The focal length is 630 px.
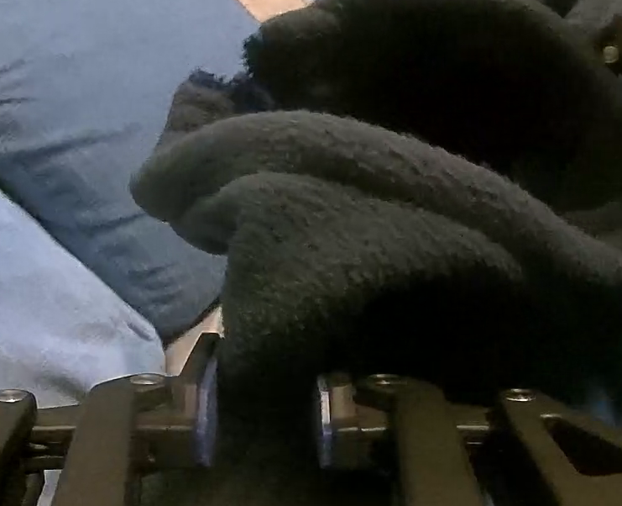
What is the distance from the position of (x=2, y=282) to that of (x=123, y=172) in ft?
0.30

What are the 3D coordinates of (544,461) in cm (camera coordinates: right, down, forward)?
(3.3, 3.0, 8.0)

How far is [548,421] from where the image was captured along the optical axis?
0.09 m

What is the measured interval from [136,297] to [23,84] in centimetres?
13.7

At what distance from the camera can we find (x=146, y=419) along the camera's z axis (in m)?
0.10

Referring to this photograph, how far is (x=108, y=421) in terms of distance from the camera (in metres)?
0.09

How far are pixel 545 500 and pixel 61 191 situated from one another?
31.0cm

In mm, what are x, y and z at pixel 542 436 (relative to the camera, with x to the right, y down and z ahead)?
(35, 28, 86)

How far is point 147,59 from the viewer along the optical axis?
33.4cm

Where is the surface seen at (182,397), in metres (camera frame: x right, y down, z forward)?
(-0.022, 0.025, 0.104)

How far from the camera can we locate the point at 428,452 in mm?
83

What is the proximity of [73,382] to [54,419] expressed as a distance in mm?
224

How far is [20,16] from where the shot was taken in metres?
0.31

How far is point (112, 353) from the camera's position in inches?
12.31

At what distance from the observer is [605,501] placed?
0.233ft

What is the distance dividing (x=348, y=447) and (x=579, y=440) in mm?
37

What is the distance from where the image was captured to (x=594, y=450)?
0.09m
